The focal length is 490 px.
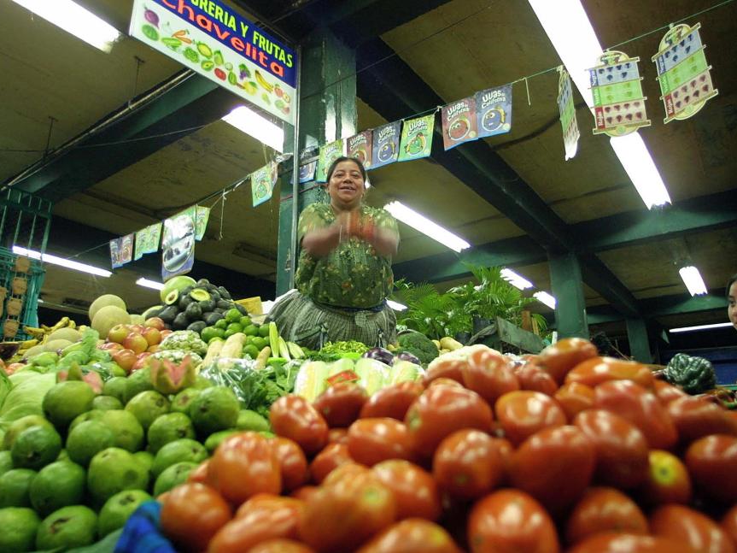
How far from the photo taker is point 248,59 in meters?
4.82

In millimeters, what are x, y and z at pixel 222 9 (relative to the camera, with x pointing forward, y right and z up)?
(4564, -1362, 2486)

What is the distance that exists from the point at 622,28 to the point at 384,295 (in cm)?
471

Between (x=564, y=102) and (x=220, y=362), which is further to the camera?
(x=564, y=102)

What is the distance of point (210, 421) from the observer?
1.50 meters

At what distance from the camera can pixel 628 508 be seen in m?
0.78

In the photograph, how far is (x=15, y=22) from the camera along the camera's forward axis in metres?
5.86

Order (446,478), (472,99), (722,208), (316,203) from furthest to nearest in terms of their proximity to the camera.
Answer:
(722,208)
(472,99)
(316,203)
(446,478)

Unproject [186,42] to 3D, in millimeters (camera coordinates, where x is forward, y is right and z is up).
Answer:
(4130, -1536, 1976)

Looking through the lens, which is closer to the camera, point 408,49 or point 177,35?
point 177,35

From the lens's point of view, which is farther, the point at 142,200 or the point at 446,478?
the point at 142,200

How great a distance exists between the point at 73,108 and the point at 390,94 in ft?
16.0

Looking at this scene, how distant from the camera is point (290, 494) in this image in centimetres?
107

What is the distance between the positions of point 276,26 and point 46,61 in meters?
3.32

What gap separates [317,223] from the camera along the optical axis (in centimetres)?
355

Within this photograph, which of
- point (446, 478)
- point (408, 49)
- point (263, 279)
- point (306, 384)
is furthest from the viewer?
point (263, 279)

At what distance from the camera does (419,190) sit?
379 inches

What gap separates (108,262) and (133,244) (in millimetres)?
4604

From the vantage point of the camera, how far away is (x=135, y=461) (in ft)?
4.43

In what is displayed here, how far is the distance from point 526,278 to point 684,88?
1168cm

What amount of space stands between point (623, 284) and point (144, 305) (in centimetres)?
1571

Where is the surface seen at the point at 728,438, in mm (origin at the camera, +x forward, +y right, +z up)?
(902, 665, -300)

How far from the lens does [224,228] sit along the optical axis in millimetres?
11464
